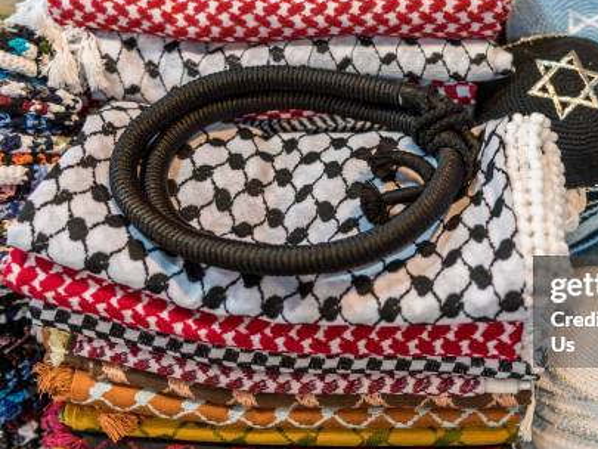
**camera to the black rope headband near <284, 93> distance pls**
0.927 meters

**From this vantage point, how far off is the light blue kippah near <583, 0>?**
1.104 meters

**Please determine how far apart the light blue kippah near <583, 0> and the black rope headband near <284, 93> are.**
0.336 meters

